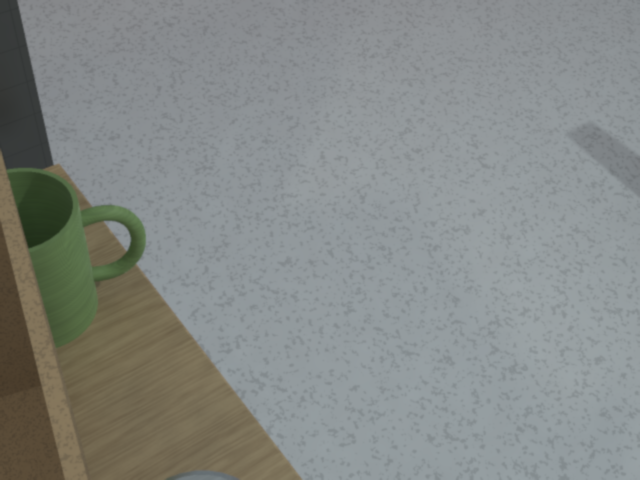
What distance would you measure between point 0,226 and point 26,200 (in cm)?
12.1

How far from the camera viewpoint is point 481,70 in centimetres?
231.7

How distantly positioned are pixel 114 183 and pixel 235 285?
400 mm

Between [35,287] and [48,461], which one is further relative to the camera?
[48,461]

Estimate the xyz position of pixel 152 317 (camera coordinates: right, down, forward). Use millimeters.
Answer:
(-110, 51, 573)

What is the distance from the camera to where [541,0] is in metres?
2.57

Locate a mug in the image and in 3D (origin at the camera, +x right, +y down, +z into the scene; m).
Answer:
[68,248], at (-0.146, 0.005, 0.505)

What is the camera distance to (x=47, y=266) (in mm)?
499

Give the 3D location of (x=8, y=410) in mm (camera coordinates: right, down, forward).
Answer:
(-184, 101, 517)

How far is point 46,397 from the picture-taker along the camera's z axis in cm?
27.8

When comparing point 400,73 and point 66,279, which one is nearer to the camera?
point 66,279

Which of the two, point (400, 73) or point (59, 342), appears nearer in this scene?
point (59, 342)

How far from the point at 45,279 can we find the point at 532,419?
127.1 centimetres

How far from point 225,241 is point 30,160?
3.764 ft

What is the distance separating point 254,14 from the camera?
7.951 feet

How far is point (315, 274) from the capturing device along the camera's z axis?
1808 mm

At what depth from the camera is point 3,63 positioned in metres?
0.64

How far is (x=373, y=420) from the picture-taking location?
62.42 inches
